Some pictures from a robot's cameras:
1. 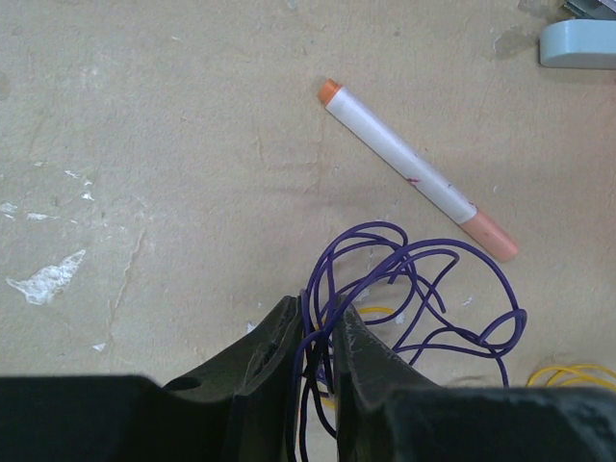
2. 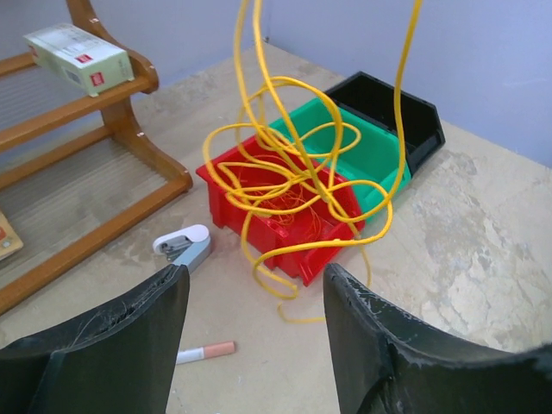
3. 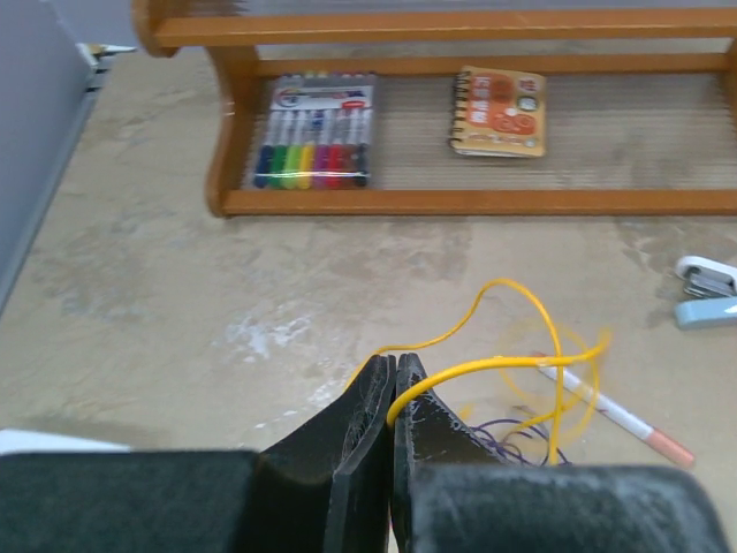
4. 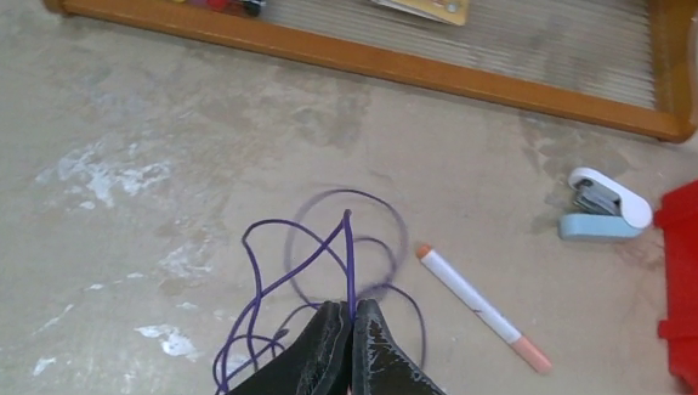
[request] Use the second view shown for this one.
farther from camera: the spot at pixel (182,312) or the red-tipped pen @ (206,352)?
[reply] The red-tipped pen @ (206,352).
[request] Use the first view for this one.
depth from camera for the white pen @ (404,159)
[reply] About 0.188 m.
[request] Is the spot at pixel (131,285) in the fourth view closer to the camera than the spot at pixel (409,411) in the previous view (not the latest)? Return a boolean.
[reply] False
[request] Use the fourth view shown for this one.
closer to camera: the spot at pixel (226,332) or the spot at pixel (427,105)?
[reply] The spot at pixel (226,332).
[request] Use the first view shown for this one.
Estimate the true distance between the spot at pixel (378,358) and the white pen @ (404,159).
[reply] About 0.121 m.
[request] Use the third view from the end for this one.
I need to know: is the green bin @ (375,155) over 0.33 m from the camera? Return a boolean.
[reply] True
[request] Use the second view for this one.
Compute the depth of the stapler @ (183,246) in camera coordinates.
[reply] About 0.432 m.
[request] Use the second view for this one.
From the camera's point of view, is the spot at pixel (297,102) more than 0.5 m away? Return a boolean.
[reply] True
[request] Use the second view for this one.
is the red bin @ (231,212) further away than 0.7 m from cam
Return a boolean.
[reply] False
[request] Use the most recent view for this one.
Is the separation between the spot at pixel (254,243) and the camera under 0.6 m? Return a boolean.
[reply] True
